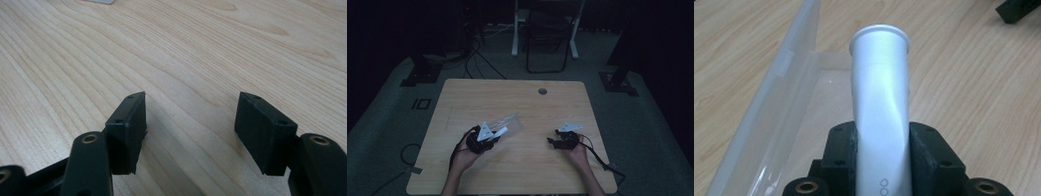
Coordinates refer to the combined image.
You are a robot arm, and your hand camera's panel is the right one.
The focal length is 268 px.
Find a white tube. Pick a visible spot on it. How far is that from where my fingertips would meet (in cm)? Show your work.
Where the fingertips would meet: pixel (879, 154), depth ≈ 11.4 cm
White tube: pixel (881, 130), depth ≈ 9.6 cm
Forward = object depth − fingertip depth = 9.6 − 11.4 = -1.8 cm
Right of the fingertips ≈ -0.1 cm
Down from the fingertips ≈ -1.0 cm
Distance = √(forward² + right² + down²) = √((-1.8)² + (-0.1)² + (-1.0)²) = 2.1 cm
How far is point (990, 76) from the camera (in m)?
0.23
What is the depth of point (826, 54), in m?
0.26
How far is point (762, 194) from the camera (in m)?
0.20
